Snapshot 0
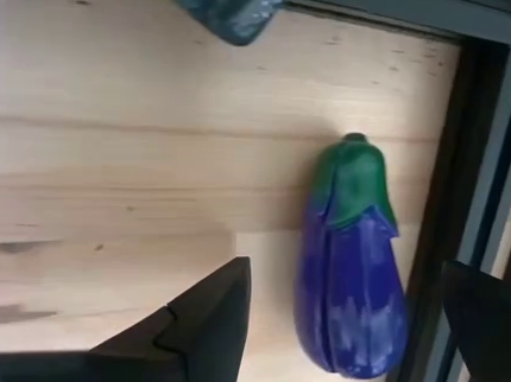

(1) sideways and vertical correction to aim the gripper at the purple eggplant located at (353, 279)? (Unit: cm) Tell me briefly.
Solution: Translate 0.3 centimetres right and 0.3 centimetres down.
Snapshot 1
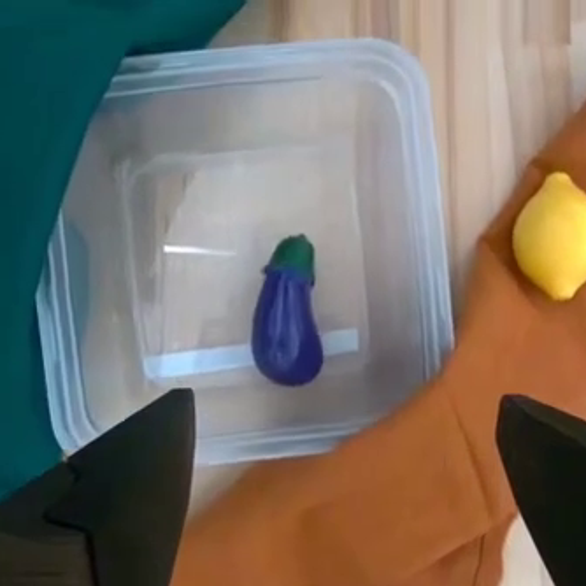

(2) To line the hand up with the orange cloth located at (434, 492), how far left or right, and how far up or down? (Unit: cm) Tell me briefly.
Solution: I'd say 5.3 centimetres right and 10.0 centimetres down.
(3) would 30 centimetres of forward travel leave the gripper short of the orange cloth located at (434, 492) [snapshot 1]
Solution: no
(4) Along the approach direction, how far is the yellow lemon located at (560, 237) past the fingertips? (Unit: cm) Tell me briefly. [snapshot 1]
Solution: Approx. 17.4 centimetres.
